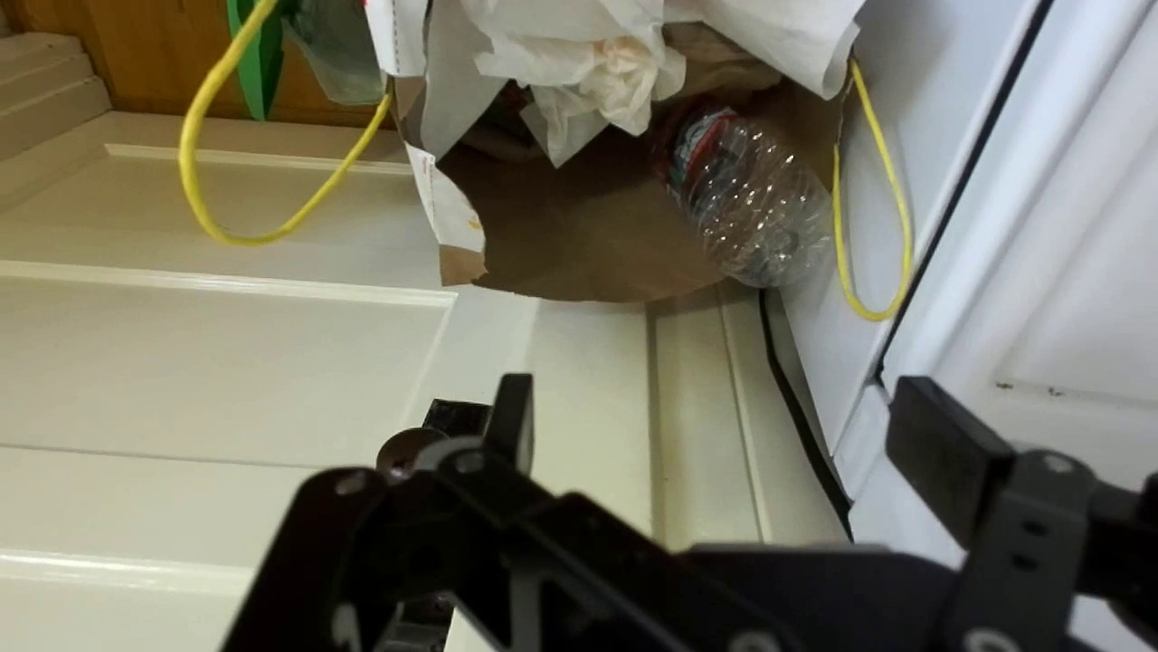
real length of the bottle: 13.3 centimeters.
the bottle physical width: 8.3 centimeters.
